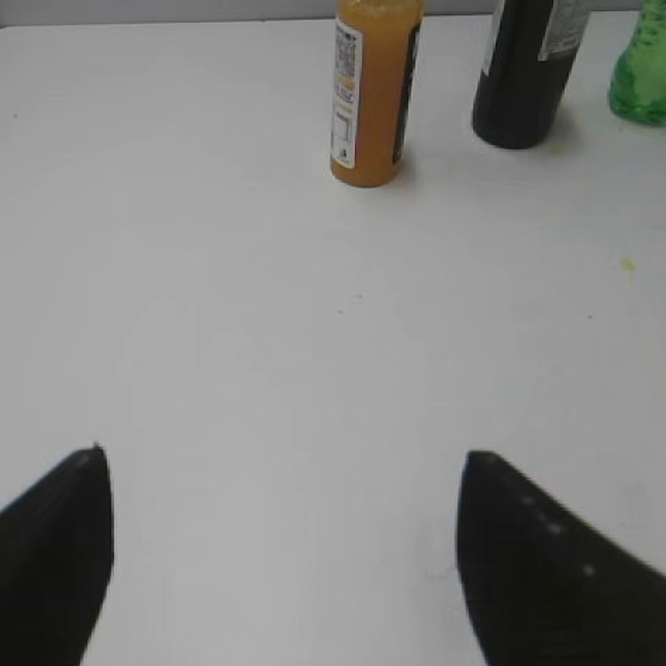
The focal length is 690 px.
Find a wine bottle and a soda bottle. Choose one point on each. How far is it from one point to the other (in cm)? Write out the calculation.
Wine bottle: pixel (527, 72), depth ≈ 47.1 cm
Soda bottle: pixel (662, 64), depth ≈ 50.0 cm
Difference in the image plane ≈ 10.9 cm
Depth difference = 50.0 − 47.1 = 2.9 cm
Distance = √(difference in the image plane² + depth difference²) = √(10.9² + 2.9²) = 11.3 cm
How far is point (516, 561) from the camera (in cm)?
9.5
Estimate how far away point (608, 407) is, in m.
0.377
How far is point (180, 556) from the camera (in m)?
0.331
